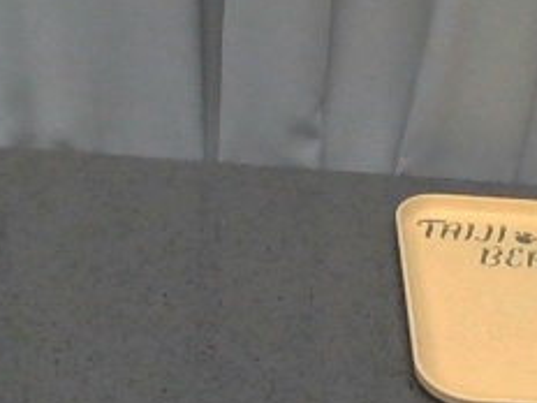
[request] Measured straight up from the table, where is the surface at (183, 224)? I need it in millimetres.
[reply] Measured up from the table, the surface at (183, 224) is at 0 mm.
